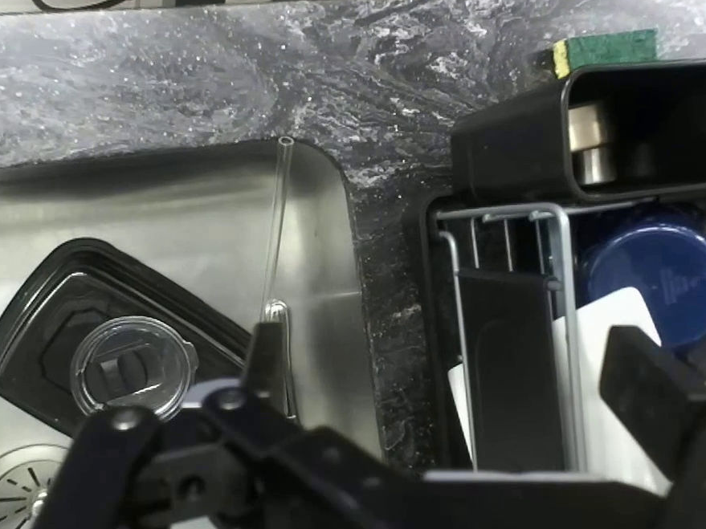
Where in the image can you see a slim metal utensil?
(291, 367)

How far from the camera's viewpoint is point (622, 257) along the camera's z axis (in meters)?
0.275

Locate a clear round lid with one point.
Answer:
(132, 367)

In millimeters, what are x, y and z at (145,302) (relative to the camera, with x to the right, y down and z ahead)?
(-165, 30, 465)

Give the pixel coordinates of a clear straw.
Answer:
(279, 214)

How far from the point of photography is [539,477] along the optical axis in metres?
0.098

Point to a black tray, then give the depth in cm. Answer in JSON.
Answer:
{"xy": [49, 319], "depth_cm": 43.8}

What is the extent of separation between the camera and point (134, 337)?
457mm

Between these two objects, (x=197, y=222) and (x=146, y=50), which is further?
(x=197, y=222)

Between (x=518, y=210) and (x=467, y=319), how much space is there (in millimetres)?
89

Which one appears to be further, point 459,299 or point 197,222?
point 197,222

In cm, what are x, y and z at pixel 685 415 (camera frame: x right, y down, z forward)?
(7.1, 3.2, 12.7)

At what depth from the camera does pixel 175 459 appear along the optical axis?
10.9 cm

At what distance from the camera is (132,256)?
19.45 inches

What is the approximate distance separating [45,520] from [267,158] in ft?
1.389

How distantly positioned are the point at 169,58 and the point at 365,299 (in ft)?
0.656

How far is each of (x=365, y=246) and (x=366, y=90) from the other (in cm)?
10.5

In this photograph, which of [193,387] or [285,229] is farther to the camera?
[285,229]

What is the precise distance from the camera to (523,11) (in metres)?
0.434

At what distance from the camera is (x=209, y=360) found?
1.590ft

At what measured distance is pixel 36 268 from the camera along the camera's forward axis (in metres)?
0.470

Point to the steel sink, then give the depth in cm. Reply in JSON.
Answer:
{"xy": [185, 214], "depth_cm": 50.2}
